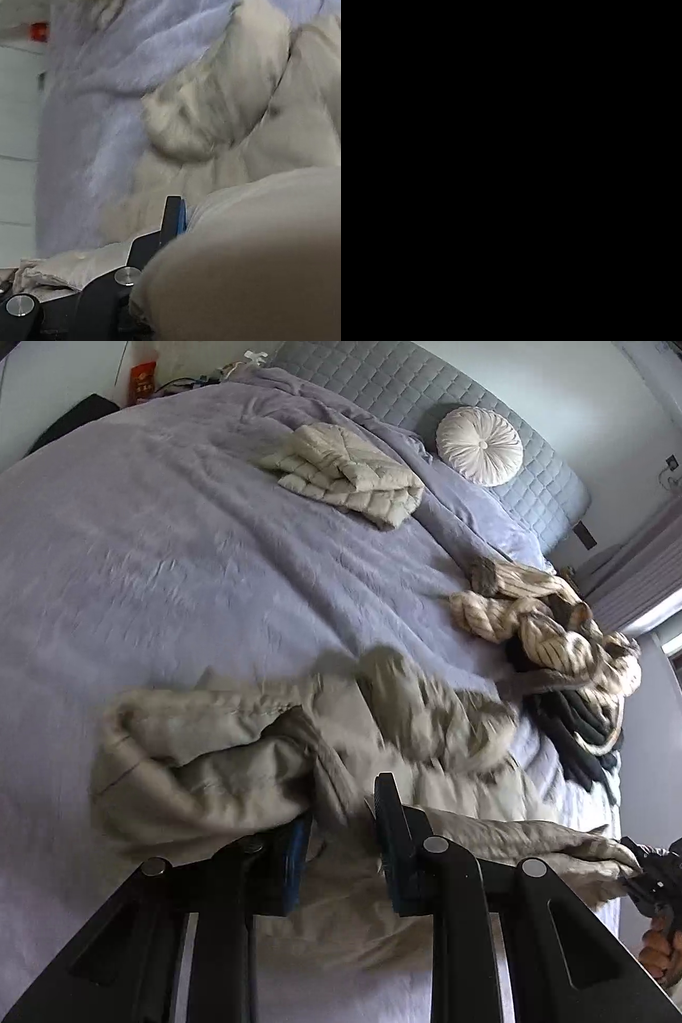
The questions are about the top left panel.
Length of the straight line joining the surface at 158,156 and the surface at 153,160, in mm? about 12 mm
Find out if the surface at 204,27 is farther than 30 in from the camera no
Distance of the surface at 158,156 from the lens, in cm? about 46.3 cm
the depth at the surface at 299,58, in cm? about 27.0 cm
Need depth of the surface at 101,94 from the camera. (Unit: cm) about 77.6 cm
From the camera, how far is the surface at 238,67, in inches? about 12.0 in
